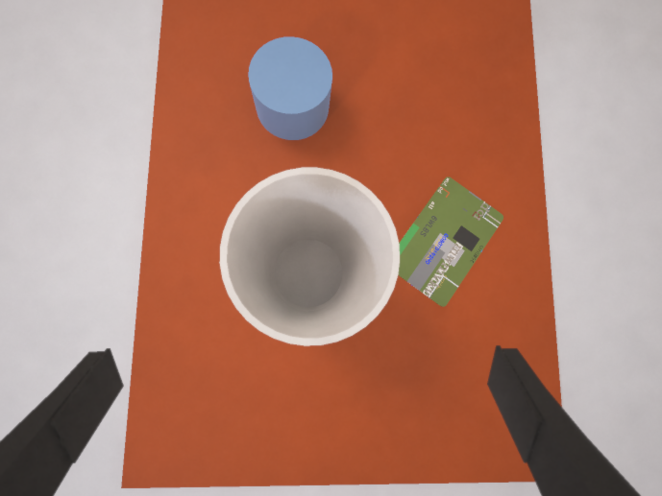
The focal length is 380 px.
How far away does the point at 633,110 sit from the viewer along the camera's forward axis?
1.035 ft

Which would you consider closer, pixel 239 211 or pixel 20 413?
pixel 239 211

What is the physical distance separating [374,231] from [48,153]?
0.254 meters

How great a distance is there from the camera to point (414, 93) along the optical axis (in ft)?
0.989

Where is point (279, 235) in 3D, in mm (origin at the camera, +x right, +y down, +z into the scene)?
(-33, -8, 238)

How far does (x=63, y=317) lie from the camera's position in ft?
0.859

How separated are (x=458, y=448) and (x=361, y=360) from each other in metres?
0.090

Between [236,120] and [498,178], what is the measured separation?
0.677 ft

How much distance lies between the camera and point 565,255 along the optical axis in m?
0.293

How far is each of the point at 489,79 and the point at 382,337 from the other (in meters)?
0.223

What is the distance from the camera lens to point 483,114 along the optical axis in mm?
303

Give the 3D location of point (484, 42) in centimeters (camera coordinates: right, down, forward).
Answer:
(12.6, -16.9, 31.2)

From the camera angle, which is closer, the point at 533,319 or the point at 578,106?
the point at 533,319

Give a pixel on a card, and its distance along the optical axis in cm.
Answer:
(446, 241), 28.5 cm

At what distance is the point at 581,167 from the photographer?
0.305 m

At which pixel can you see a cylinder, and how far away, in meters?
(291, 87), 0.251 meters

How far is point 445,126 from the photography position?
299mm

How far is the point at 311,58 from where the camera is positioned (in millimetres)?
255

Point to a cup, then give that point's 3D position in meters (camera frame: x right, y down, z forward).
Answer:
[309, 256], at (-0.015, 0.006, 0.273)
